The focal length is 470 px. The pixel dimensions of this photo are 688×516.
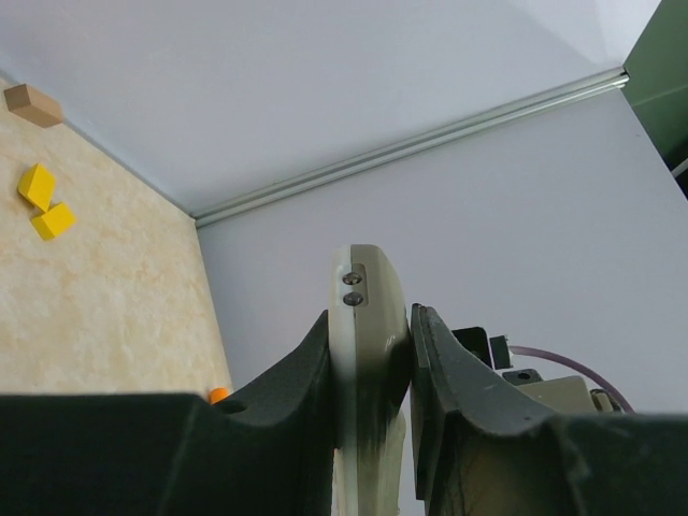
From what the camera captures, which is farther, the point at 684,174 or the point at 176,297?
the point at 684,174

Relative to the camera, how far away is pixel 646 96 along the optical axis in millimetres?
1734

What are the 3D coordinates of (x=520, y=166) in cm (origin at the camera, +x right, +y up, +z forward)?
(35.8, 18.6, 91.2)

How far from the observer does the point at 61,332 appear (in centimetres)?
47.2

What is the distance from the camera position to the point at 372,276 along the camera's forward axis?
126mm

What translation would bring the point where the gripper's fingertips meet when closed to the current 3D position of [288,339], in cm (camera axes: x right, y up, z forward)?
(-11.6, -13.5, 74.9)

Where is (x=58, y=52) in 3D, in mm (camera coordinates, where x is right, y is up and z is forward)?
(-317, 230, 541)

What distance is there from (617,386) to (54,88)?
37.49 inches

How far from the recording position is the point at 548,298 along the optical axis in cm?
83.4

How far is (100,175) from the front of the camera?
647 millimetres

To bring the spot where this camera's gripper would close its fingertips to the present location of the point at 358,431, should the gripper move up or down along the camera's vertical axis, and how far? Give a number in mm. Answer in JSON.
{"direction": "down", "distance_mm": 23}

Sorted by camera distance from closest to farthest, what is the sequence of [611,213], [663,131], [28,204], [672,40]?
[28,204] < [611,213] < [672,40] < [663,131]

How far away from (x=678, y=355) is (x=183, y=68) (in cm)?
91.4

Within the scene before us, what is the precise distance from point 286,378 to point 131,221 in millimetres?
665

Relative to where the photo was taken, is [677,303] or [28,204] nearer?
[28,204]

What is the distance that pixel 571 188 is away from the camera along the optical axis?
0.882 meters

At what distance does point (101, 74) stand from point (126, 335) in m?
0.319

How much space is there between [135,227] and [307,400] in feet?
2.246

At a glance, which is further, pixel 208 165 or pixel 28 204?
pixel 208 165

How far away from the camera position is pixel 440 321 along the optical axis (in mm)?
137

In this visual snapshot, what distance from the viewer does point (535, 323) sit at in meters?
0.828

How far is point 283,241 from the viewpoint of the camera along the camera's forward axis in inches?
37.61

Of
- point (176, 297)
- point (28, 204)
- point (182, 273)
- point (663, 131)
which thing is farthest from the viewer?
point (663, 131)

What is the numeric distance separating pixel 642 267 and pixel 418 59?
0.557 m

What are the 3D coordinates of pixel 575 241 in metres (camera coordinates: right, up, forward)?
(0.444, 0.032, 0.854)

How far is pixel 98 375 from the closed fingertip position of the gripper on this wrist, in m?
0.457

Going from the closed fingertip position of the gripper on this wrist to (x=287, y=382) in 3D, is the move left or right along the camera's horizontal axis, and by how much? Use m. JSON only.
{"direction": "left", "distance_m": 0.023}
